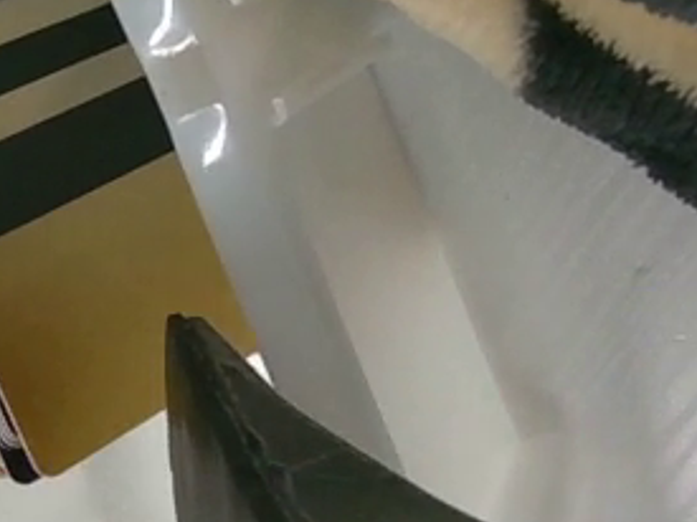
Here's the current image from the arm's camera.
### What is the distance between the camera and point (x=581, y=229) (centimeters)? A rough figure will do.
20 centimeters, roughly.

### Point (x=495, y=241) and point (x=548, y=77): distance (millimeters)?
78 millimeters

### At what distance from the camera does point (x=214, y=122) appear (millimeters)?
Estimated at 130 millimeters.

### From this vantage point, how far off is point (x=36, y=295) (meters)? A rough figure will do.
That's 0.14 meters.

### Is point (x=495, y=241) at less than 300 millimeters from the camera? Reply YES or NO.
YES

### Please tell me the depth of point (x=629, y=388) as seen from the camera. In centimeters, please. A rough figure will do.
It's about 21 centimeters away.

